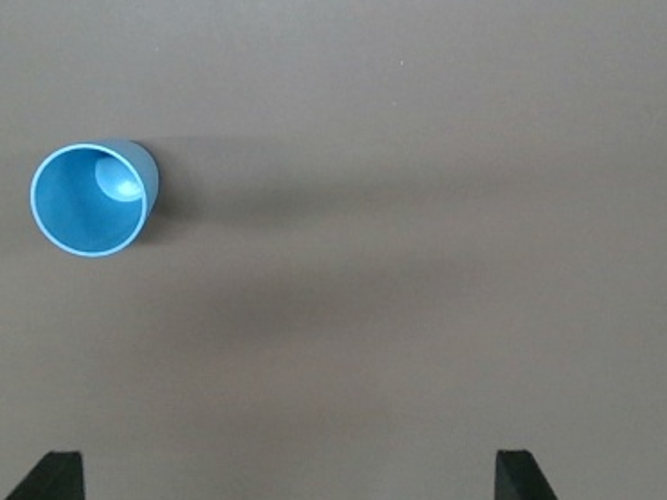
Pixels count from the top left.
Question: Measure how far the blue cup at (94, 200) and the spot at (646, 270) are from each other. Roughly is fine. Tell me briefly.
Answer: It comes to 48 cm.

Question: how far away is the spot at (146, 90) from the camera in this shot
Roughly is fine. Tell me briefly.
Answer: 56 cm or so.

Question: In terms of distance from the camera, does the blue cup at (94, 200) exceed the spot at (232, 430)? Return a boolean.
Answer: false

Question: distance from camera to the spot at (646, 270)? Roughly is fine. Tell me briefly.
Answer: 63 cm from the camera.

Question: What's the depth to the spot at (516, 324)? Roughly is fine. Tell me briefly.
Answer: Depth: 64 cm.

Question: Give the depth of the spot at (35, 306) relative to the camera. Roughly is fine. Tell me briefly.
Answer: It's 61 cm away.

Question: At what distance from the camera does the spot at (209, 344) appear? Roughly is fine. Tell me briefly.
Answer: About 62 cm.

